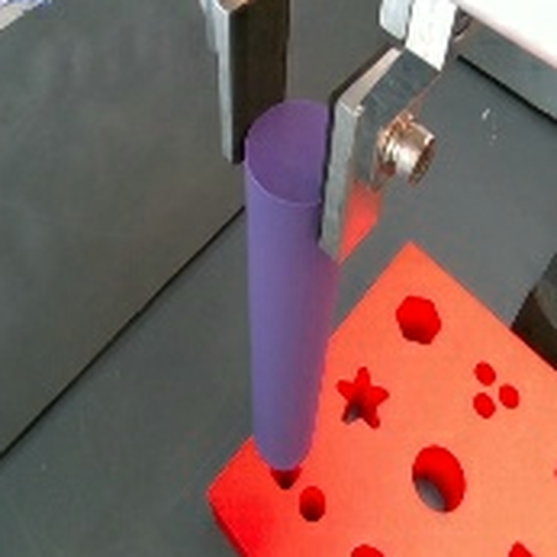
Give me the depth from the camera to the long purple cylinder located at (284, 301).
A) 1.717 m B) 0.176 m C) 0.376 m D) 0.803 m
B
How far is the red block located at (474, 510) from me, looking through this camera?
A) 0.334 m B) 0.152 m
A
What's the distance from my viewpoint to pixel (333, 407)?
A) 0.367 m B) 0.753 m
A
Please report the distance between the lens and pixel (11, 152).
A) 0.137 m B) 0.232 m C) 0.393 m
C
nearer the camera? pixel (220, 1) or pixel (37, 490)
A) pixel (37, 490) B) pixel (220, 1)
B
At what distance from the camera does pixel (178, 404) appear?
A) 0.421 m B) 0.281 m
A
